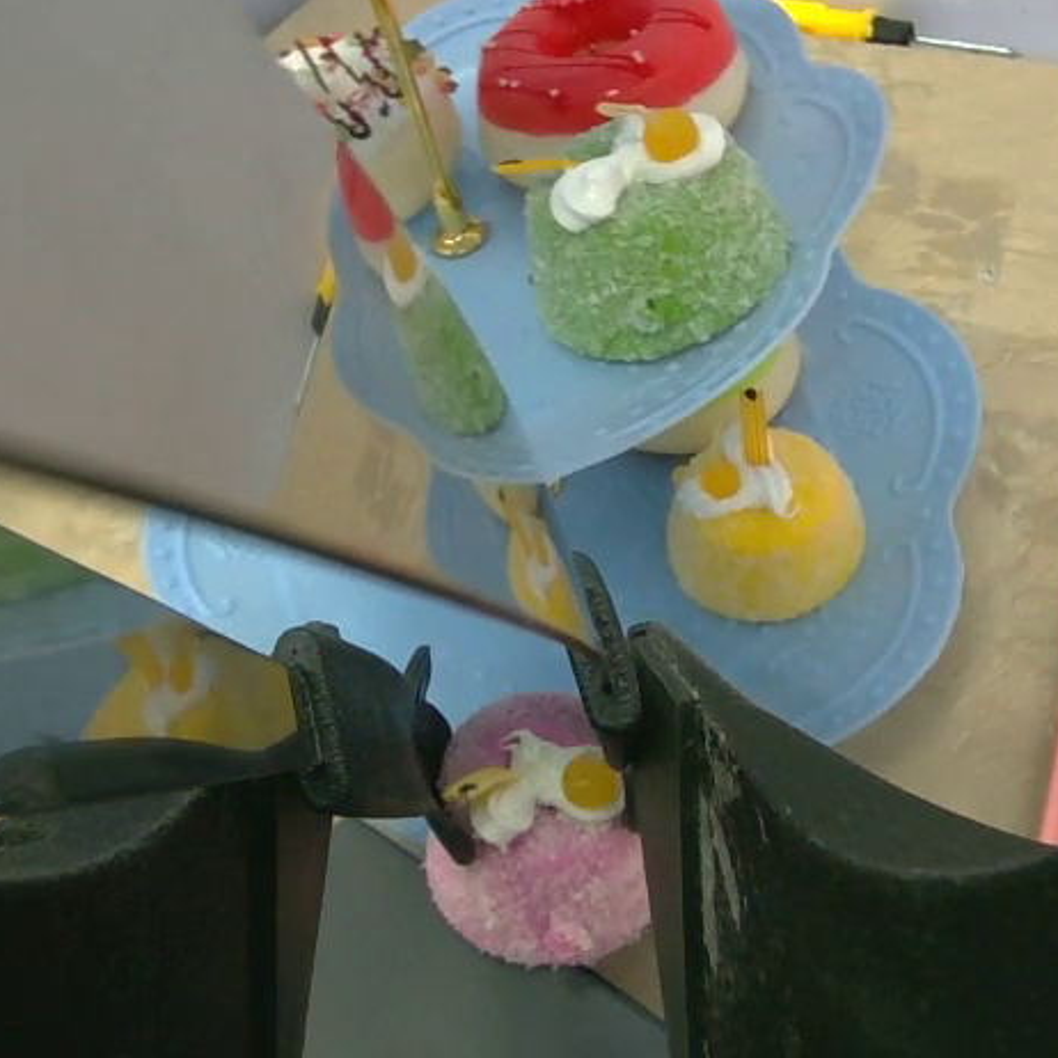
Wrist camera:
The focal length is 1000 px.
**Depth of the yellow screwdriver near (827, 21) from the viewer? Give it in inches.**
Approximately 17.4 inches.

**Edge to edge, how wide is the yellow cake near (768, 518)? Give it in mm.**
Approximately 52 millimetres.

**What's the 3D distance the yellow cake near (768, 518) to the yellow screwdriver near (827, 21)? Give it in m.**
Approximately 0.296 metres.

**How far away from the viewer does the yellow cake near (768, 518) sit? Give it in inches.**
Approximately 10.3 inches.

